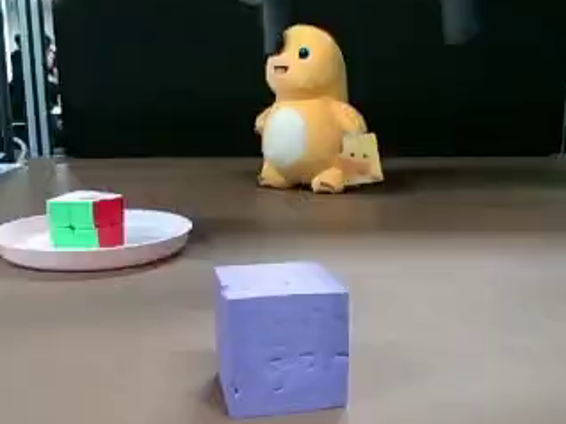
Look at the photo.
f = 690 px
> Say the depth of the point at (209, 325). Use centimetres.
46.3 centimetres.
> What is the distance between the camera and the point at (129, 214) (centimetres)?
74.6 centimetres.
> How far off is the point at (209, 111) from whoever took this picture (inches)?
58.6 inches.
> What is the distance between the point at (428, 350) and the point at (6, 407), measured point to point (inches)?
9.4 inches.
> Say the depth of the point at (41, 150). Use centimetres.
146.5 centimetres.
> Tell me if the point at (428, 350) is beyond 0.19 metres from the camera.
Yes.
